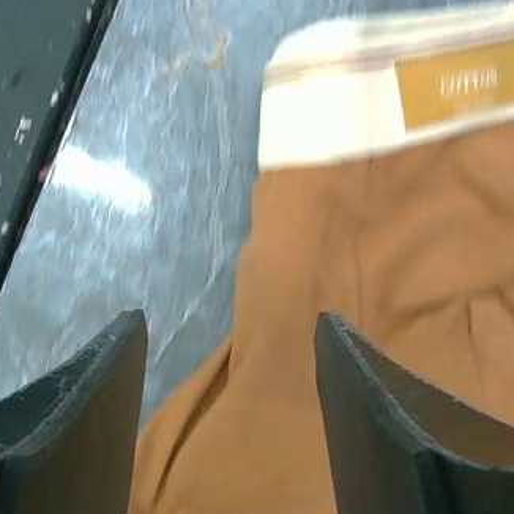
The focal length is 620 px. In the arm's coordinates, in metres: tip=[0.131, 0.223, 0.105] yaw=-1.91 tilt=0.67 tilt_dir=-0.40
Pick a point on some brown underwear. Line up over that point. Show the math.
Brown underwear: pixel (480, 276)
Where the gripper would land: (220, 253)
Error right in the picture ≈ 0.102 m
Error up in the picture ≈ -0.011 m
Picture right, in the arm's axes = (cos(yaw), sin(yaw)) = (cos(-1.91), sin(-1.91)) = (-0.333, -0.943)
Picture up, in the arm's axes = (-sin(yaw), cos(yaw)) = (0.943, -0.333)
Move = error right × picture right + error up × picture up = 0.102 × (-0.333, -0.943) + (-0.011) × (0.943, -0.333) = (-0.044, -0.093) m
New position = tip + move = (0.131, 0.223) + (-0.044, -0.093) = (0.087, 0.130) m
Length of the move = √((-0.044)² + (-0.093)²) = 0.103 m
Already lined up (within 0.02 m)? 0.103 ≥ 0.02, so no
